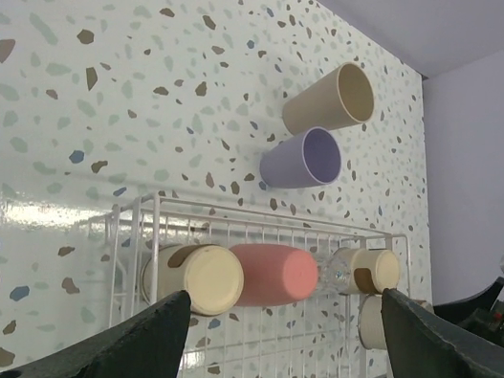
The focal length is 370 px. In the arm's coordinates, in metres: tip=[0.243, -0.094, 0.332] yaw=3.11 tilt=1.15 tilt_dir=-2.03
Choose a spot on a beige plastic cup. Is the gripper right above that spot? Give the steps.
Beige plastic cup: pixel (204, 270)
Spot straight below the gripper: (79, 287)
Offset right in the picture ≈ 0.070 m
Offset up in the picture ≈ 0.016 m
Picture right, in the arm's axes = (cos(yaw), sin(yaw)) = (cos(3.11), sin(3.11)) = (-1.000, 0.032)
Picture up, in the arm's axes = (-sin(yaw), cos(yaw)) = (-0.032, -1.000)
Move = offset right * picture right + offset up * picture up = 0.070 * (-1.000, 0.032) + 0.016 * (-0.032, -1.000) = (-0.071, -0.014) m
Target = tip + move = (0.243, -0.094) + (-0.071, -0.014) = (0.172, -0.108) m
Length of the move = sqrt((-0.071)^2 + (-0.014)^2) = 0.072 m
Lined up (within 0.02 m)? 0.072 >= 0.02, so no
